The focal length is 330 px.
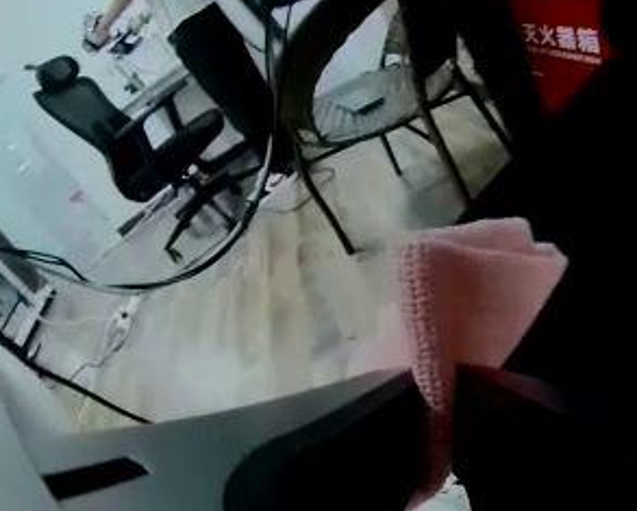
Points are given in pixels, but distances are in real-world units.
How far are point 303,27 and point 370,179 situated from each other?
33.02 inches

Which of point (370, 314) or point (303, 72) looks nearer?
point (303, 72)

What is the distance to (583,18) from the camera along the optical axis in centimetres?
33.7

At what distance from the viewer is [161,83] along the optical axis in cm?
188.5

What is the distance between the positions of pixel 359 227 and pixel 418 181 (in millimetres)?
254

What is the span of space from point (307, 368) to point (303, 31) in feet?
2.31

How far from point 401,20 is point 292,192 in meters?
1.11

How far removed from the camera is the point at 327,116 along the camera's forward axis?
761 mm

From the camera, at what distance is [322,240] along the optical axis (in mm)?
1129

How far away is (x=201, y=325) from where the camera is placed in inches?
47.46

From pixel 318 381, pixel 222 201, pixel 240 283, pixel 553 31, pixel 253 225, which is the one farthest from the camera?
pixel 222 201

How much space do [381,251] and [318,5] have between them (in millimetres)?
656

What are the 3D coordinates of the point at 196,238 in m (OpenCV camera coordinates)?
(-0.633, -0.079, 1.787)

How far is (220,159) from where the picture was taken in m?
2.38

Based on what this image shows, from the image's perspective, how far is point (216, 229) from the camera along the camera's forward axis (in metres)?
1.72

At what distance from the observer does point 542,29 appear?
0.45m

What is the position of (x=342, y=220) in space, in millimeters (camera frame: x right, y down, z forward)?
(79, -117, 1139)

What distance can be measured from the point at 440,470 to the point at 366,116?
0.68 m

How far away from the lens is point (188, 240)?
1.84 metres

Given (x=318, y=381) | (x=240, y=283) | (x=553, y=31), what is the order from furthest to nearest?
(x=240, y=283) > (x=318, y=381) > (x=553, y=31)

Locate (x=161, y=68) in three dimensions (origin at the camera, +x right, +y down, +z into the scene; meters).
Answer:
(-1.007, -1.054, 1.844)

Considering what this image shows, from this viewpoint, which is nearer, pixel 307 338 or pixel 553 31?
pixel 553 31

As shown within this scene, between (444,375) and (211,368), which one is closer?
(444,375)
